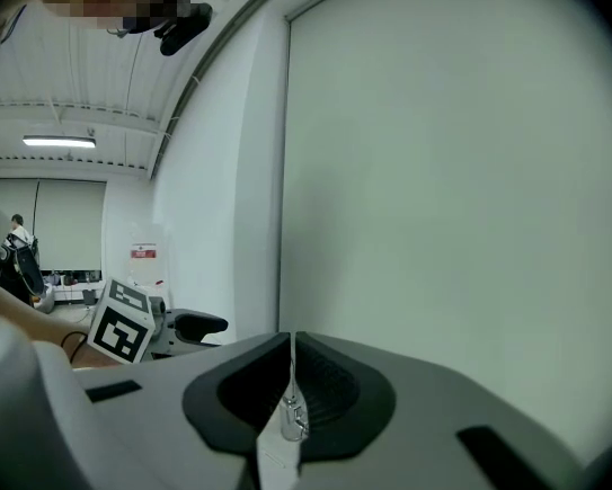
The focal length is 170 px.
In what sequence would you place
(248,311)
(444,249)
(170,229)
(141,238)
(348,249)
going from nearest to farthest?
1. (444,249)
2. (348,249)
3. (248,311)
4. (141,238)
5. (170,229)

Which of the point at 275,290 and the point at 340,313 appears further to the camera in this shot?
the point at 275,290

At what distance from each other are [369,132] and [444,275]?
0.36 meters

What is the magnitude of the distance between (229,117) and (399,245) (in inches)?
26.04

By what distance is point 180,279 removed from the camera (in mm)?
804

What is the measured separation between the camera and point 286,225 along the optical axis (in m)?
0.51

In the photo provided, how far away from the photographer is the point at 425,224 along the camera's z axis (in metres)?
0.30

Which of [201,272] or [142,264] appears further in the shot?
[142,264]

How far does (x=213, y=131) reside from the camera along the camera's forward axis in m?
0.58

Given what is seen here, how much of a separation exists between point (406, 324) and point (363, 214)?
10.10 inches

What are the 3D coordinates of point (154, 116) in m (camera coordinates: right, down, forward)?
(-1.981, -1.768, 1.457)

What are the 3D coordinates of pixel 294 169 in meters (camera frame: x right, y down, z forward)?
(-0.033, -0.234, 0.502)

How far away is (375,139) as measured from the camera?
0.36 meters

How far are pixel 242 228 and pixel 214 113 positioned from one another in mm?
632

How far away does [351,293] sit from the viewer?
15.27 inches

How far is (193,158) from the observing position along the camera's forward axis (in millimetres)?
747

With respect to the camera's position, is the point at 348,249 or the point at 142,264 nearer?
the point at 348,249

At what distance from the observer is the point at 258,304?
0.48 m

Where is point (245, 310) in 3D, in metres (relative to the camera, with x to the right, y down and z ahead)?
(-0.169, 0.184, 0.439)

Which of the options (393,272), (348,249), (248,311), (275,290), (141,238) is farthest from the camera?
(141,238)

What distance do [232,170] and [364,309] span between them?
0.50 metres

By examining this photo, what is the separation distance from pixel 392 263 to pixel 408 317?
0.386ft

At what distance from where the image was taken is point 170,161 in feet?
4.61
